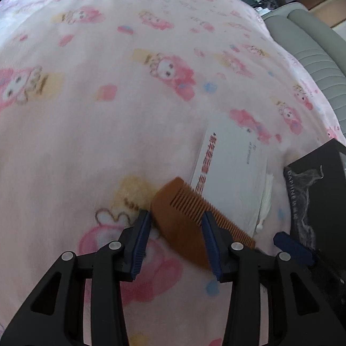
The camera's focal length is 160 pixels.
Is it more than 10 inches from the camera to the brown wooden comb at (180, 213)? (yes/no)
No.

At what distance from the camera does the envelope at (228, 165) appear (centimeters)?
It's 16 centimeters away.

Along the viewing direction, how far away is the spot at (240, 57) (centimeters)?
Close to 30 centimeters.

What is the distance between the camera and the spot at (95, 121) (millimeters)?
Roughly 115 millimeters from the viewpoint.

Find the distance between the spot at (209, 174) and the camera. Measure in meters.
It's roughly 0.15 meters from the lens.

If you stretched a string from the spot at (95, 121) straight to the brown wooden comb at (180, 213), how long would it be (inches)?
4 inches

